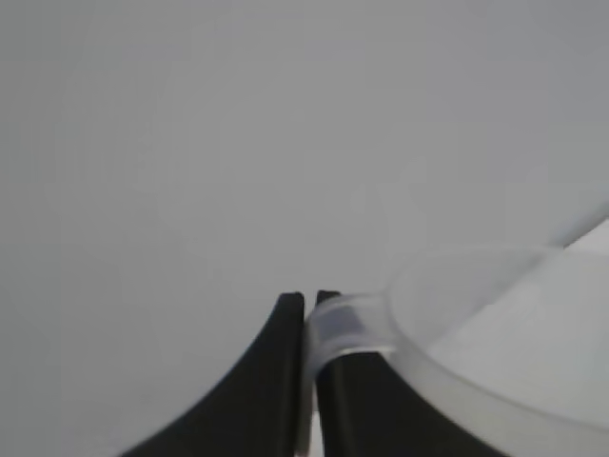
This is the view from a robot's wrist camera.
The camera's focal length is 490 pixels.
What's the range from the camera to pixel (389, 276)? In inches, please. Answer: around 16.4 in
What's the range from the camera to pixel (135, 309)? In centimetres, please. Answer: around 33.0 cm
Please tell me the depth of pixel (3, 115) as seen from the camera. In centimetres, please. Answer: around 28.3 cm
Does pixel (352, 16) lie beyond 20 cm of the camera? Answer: yes
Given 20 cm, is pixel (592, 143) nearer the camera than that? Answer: no
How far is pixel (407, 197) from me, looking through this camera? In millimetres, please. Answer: around 394 mm
